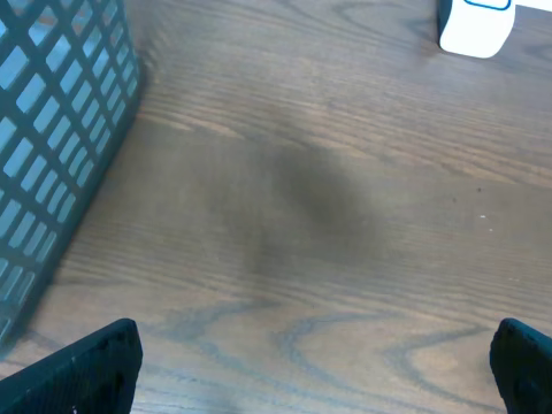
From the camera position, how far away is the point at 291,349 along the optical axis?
1.156ft

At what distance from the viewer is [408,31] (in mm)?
528

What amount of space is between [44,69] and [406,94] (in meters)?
0.40

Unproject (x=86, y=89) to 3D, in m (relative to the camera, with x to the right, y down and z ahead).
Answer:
(-0.151, -0.095, 0.316)

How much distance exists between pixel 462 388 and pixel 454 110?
1.102 ft

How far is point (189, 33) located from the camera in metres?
0.50

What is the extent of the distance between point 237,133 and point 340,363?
27.3cm

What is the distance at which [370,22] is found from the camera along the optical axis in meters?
0.53

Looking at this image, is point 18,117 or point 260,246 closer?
point 18,117

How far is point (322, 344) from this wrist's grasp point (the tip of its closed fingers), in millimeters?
281

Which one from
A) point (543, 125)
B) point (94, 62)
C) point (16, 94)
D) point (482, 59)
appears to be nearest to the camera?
point (16, 94)

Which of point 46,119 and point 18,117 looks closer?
point 18,117

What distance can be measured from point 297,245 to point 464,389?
21.5 centimetres

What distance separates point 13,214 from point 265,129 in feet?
0.85

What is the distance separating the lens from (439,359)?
0.35 metres

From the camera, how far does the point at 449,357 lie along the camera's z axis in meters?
0.35

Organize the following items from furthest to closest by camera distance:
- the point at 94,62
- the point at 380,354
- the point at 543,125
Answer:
1. the point at 543,125
2. the point at 380,354
3. the point at 94,62

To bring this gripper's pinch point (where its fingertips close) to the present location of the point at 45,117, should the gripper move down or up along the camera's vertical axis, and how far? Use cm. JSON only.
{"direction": "up", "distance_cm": 9.6}

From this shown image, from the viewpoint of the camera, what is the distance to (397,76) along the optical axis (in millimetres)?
492

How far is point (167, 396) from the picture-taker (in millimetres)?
333

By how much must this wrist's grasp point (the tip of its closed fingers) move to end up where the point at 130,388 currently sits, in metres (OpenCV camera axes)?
(-0.047, 0.014, 0.007)

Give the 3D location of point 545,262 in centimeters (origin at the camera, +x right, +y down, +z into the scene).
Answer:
(31.0, 6.4, 39.8)

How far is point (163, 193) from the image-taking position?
0.41m

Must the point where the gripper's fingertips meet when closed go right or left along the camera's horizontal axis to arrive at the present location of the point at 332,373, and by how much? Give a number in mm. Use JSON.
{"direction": "right", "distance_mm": 45}

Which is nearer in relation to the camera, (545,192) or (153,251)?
(153,251)

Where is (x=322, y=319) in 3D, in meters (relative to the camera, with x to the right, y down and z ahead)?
(0.046, 0.110, 0.364)

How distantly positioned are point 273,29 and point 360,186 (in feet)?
0.85
